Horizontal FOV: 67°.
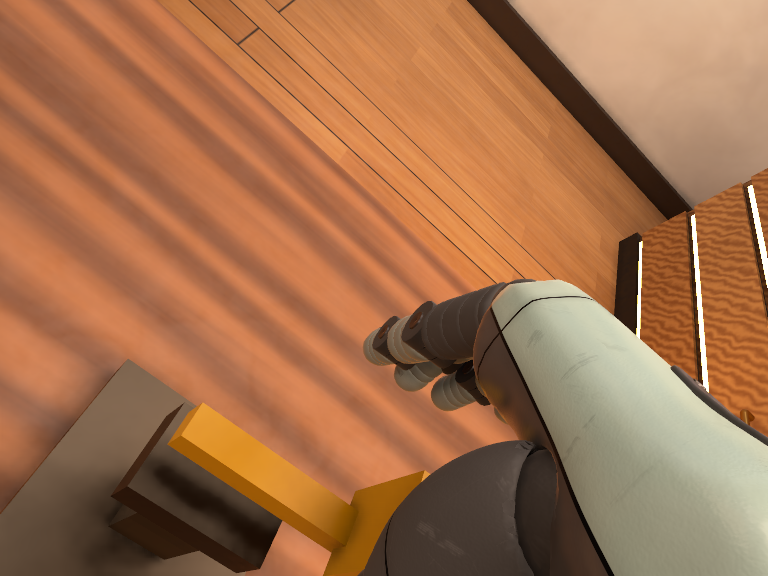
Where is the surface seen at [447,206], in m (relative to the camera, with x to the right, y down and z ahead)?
(0.225, -0.289, 2.070)

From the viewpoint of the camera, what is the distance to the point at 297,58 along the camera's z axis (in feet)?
6.220

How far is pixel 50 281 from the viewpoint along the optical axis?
371 mm

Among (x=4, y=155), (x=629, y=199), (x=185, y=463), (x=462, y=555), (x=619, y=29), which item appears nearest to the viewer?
(x=462, y=555)

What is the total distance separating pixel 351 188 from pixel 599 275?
7.258 feet

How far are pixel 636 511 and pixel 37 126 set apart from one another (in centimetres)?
45.5

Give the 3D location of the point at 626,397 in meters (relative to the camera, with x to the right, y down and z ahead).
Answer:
(0.038, 0.017, 0.092)

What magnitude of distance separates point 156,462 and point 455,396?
0.443 ft

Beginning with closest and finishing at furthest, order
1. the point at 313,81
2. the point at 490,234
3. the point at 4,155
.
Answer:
the point at 4,155 < the point at 313,81 < the point at 490,234

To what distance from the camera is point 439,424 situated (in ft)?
1.726

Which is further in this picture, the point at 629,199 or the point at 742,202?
the point at 629,199

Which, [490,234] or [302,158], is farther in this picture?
[490,234]

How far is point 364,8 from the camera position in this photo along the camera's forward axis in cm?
228.7

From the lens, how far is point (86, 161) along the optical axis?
421 millimetres

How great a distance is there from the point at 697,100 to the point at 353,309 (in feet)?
10.046

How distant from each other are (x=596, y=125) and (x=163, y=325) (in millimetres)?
3169

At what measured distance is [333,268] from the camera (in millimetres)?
526

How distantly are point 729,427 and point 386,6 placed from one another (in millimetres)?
2599

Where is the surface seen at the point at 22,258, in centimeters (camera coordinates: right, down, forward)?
(-22.7, -1.9, 36.6)

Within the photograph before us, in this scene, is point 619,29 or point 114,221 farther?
point 619,29

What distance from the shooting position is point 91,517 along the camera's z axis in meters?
0.309

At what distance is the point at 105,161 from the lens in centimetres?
43.0

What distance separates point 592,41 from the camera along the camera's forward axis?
9.555 ft
